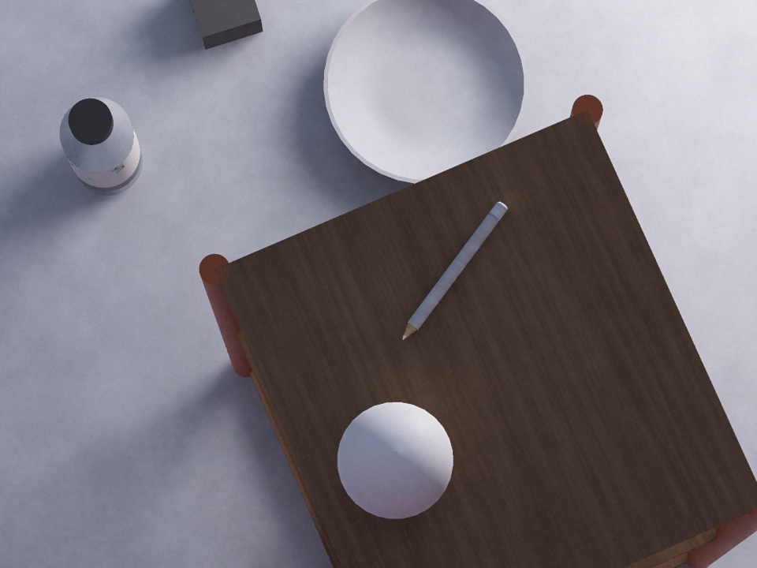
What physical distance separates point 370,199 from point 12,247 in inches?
10.29

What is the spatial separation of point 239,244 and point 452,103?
0.186 m

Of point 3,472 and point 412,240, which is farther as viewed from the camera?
point 3,472

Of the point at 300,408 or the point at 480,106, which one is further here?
the point at 480,106

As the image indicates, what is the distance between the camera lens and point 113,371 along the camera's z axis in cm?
229.3

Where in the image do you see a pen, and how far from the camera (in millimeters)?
[455, 268], 1874 millimeters

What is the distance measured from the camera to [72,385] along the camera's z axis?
7.518 ft

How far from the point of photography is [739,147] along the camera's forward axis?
231.8 centimetres

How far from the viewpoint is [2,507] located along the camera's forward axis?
2.278 meters

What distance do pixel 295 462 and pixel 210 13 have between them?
393 millimetres

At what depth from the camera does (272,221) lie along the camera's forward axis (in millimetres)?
2310

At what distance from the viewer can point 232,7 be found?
2297 mm

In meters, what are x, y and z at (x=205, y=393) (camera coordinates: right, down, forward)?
(-0.124, 0.078, 2.290)

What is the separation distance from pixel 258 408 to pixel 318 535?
0.332ft

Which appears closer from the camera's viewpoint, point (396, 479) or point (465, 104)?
point (396, 479)

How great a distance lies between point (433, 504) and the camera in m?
1.860

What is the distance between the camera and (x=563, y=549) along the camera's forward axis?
6.086 ft

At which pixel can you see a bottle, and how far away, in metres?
(101, 146), 2.195 metres

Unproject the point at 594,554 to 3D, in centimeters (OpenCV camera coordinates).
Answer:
(12.6, 15.7, 185.5)
